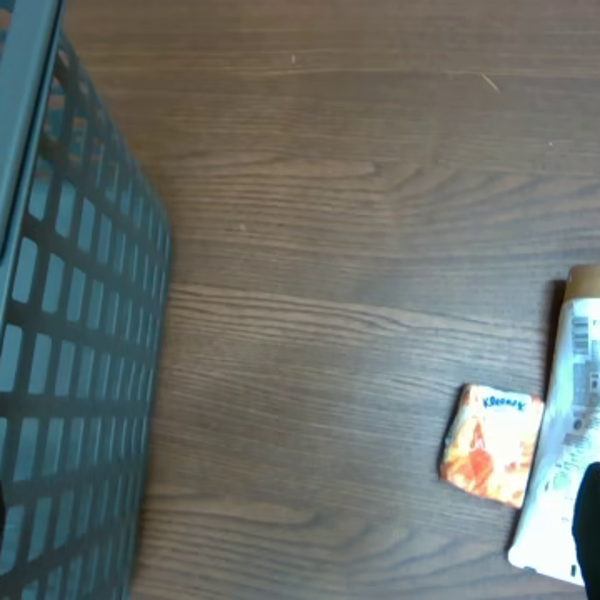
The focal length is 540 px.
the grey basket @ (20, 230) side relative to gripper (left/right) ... left
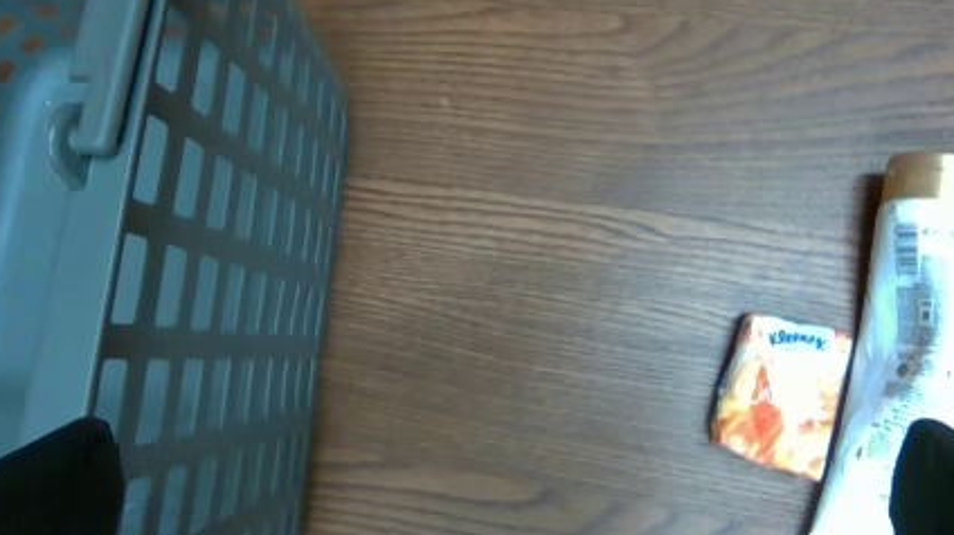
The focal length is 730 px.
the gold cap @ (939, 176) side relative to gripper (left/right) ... right
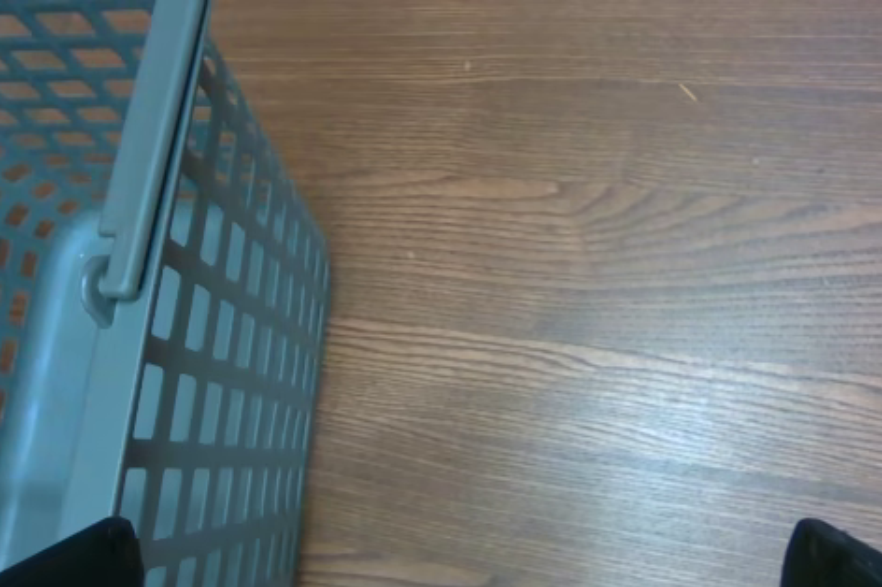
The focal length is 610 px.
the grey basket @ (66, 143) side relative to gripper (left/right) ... left
